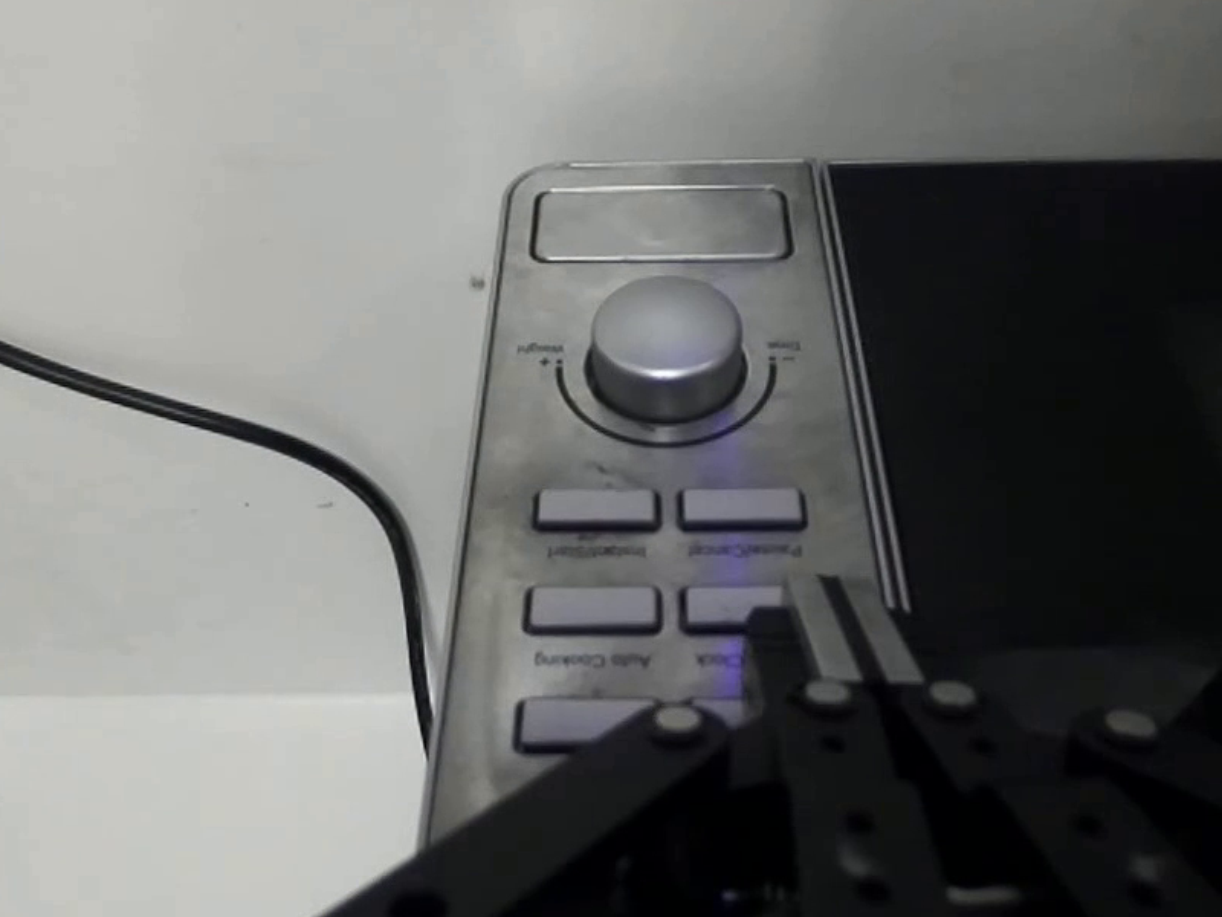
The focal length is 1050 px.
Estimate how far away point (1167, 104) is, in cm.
26.4
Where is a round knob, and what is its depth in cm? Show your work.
Pixel: (663, 366)
Edges: (591, 349), (741, 349)
Apparent span = 741 - 591 = 150 px
Actual span ~ 2.9 cm
Distance = focal length * actual span / apparent span = 1050 * 2.9 / 150 = 20.3 cm
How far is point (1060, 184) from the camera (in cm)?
25.3
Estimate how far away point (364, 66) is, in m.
0.257
